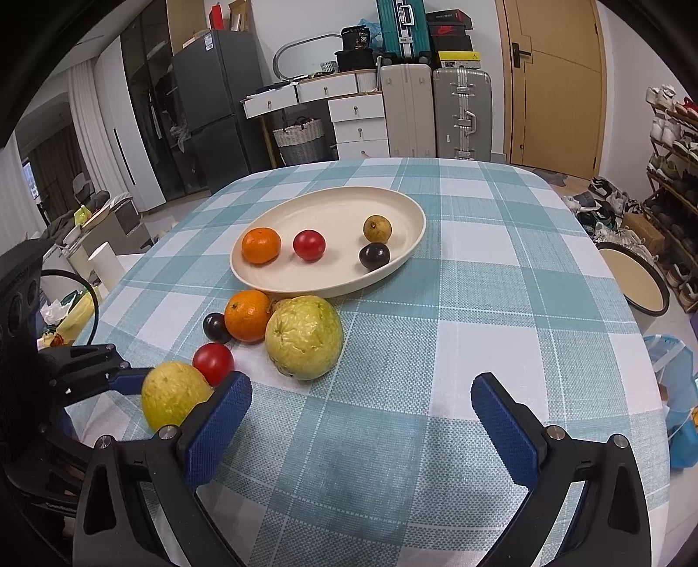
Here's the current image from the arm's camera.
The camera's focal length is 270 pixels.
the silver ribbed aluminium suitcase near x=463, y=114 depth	1.588 m
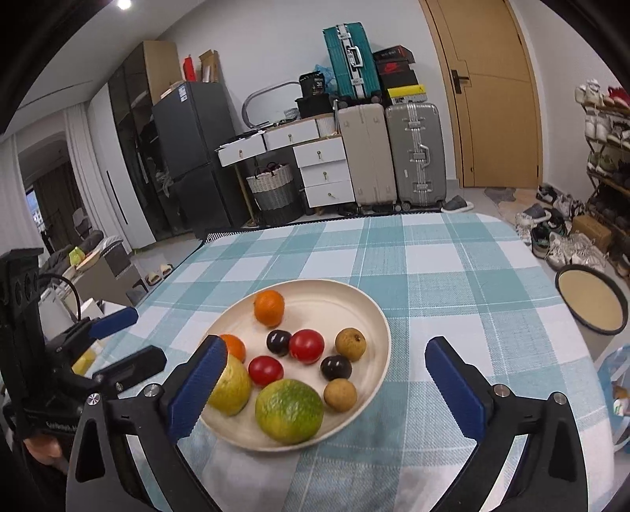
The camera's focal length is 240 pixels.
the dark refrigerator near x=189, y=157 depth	1.846 m
